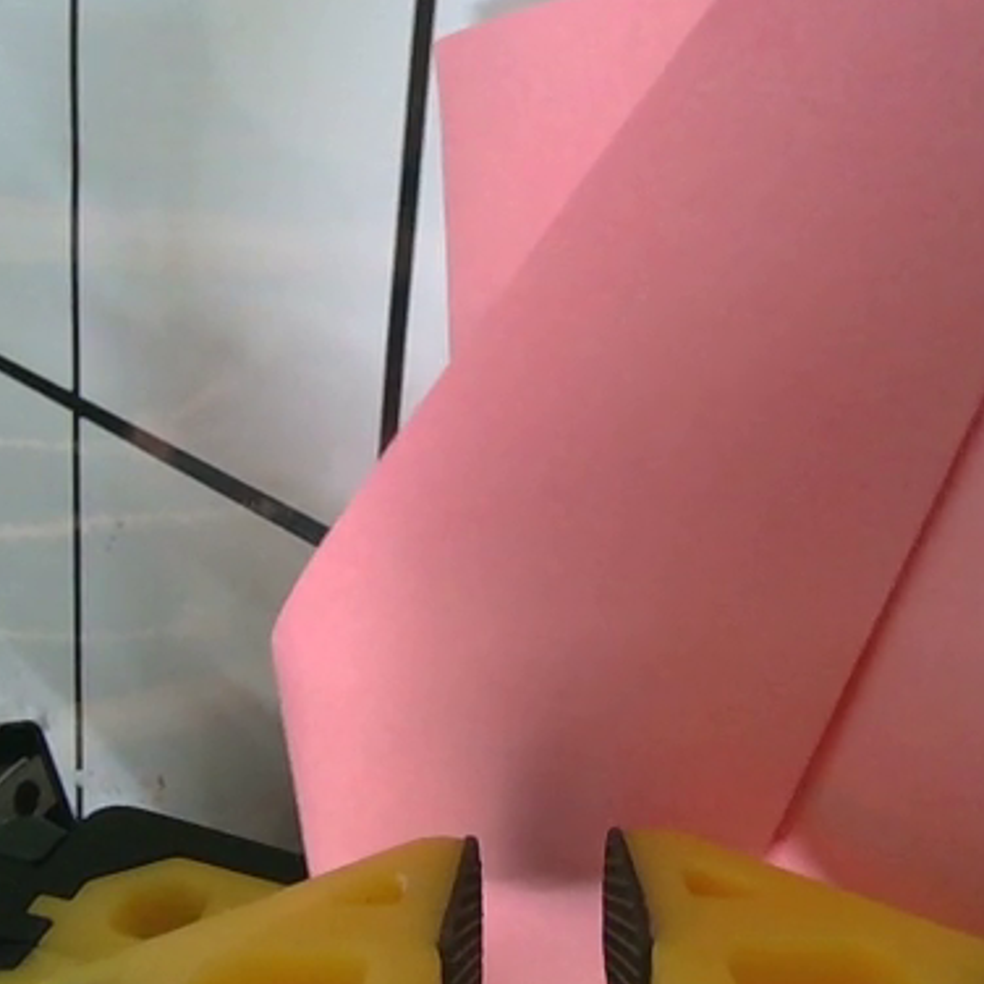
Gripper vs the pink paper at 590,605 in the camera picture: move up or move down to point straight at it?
Up.
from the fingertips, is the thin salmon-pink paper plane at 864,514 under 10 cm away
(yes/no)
Yes.
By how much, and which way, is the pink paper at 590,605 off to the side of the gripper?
Right by 0.4 cm.
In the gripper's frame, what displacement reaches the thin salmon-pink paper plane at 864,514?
Right by 2.7 cm, up by 3.3 cm, forward by 0.9 cm.
